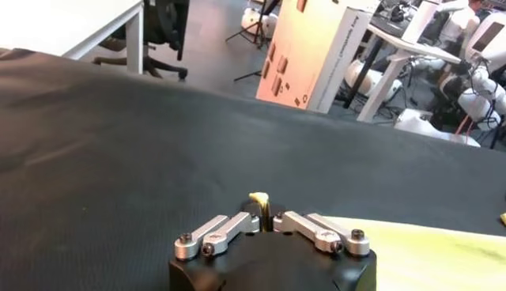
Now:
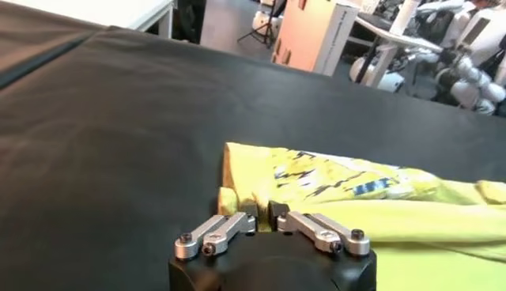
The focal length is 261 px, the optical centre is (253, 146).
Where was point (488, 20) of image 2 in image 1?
[502, 26]
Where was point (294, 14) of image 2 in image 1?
[291, 16]
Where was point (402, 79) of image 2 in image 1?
[400, 84]
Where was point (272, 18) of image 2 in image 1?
[263, 16]
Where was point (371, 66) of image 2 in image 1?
[371, 72]
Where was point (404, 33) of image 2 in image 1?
[418, 41]
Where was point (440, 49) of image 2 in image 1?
[458, 60]
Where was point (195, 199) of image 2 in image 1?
out of view
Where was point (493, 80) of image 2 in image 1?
out of view
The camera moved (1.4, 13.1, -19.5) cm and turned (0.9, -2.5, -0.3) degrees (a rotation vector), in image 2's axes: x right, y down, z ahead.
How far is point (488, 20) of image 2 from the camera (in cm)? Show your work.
In image 1: (502, 26)
Lens distortion: small
Corrected for the turn = (502, 26) rotated by (-0.9, 2.5, 0.3) degrees = (523, 27)
Shift in x = 523 − 488 = 35 px
Pixels from centre = 523 − 253 = 270 px
Depth = (focal length × move right − pixels from centre × move ahead) / shift = (261 × 1.4 − 270 × (-19.5)) / 35 = (365.4 − (-5265)) / 35 = 5630.4 / 35 = 160.9 cm
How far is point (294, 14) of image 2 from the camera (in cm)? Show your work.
In image 1: (291, 16)
Lens distortion: small
Corrected for the turn = (291, 16) rotated by (-0.9, 2.5, 0.3) degrees = (303, 20)
Shift in x = 303 − 294 = 9 px, too small to triangulate
Estimated depth ≈ 149.0 cm
